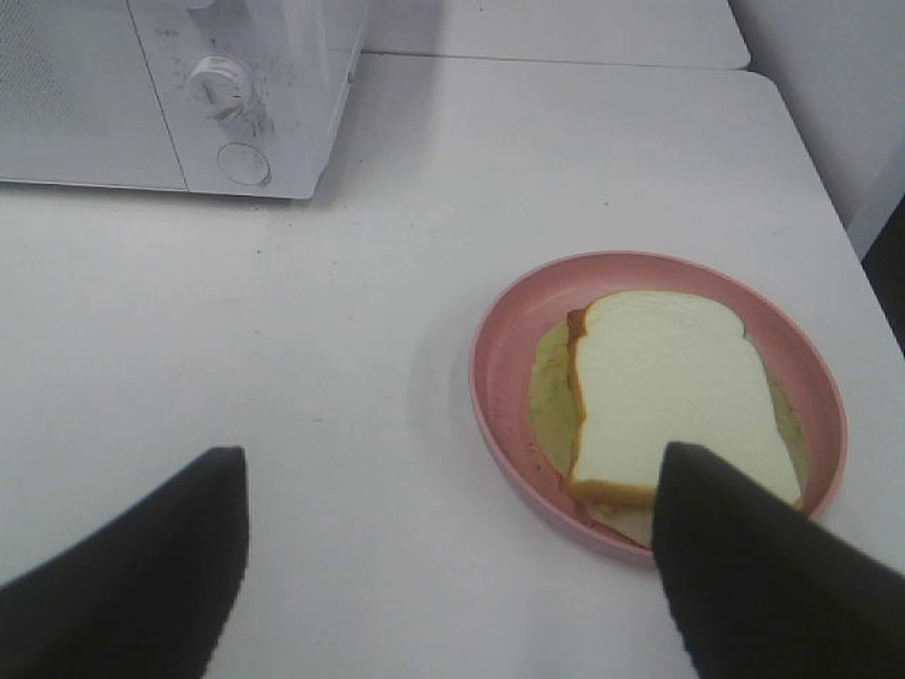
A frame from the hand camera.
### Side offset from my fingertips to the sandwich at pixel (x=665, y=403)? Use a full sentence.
The off-center distance of the sandwich at pixel (x=665, y=403) from the gripper centerline is 116 millimetres right.

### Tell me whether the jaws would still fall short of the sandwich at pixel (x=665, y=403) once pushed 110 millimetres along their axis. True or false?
true

